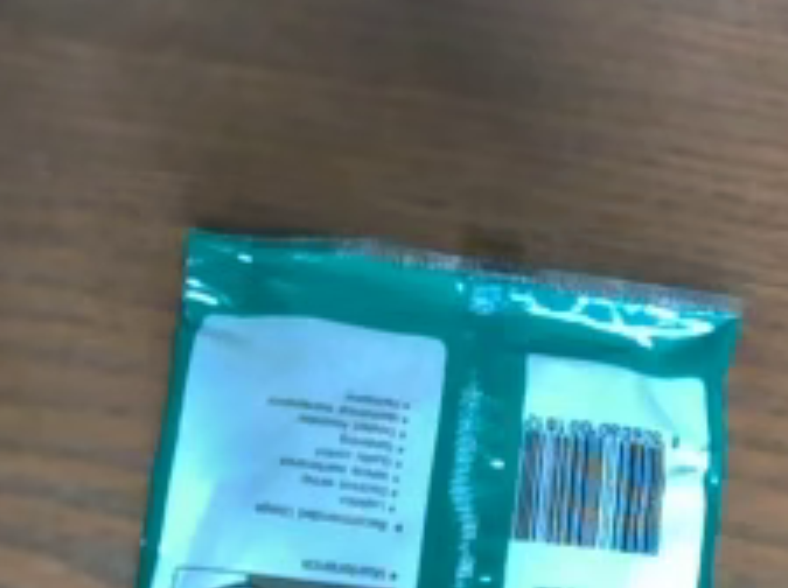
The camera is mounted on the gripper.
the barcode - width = 1.4 inches.
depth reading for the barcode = 10.9 inches.
